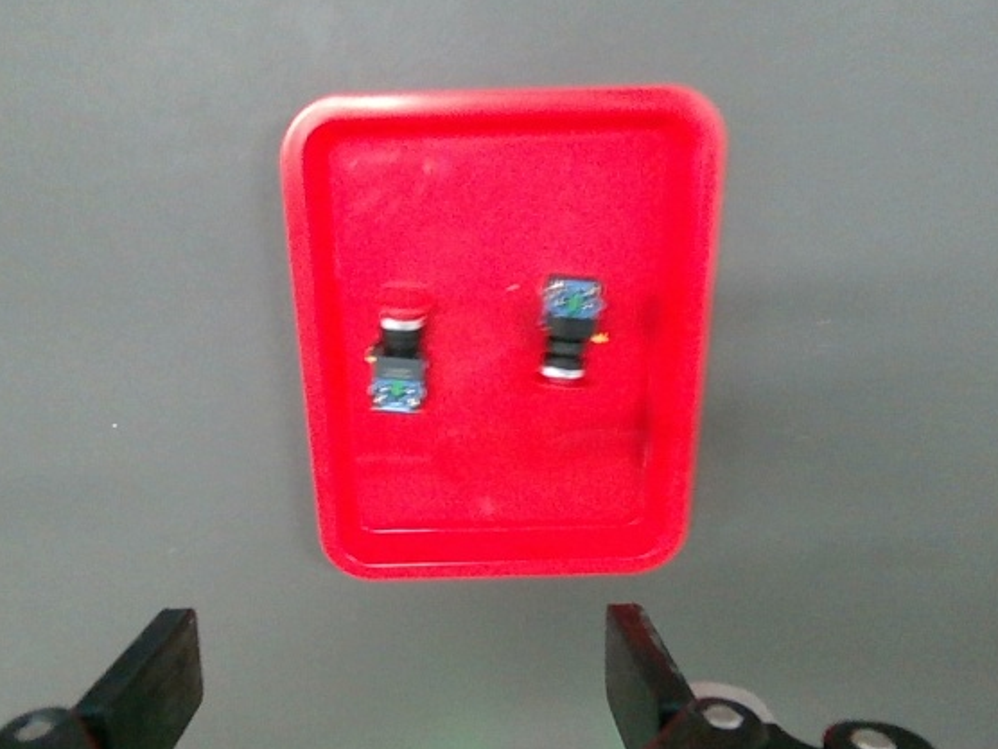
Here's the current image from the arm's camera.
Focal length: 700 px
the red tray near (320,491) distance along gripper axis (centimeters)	33.0
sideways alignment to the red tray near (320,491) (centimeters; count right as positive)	-8.2
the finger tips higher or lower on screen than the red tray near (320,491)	lower
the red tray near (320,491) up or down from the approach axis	down
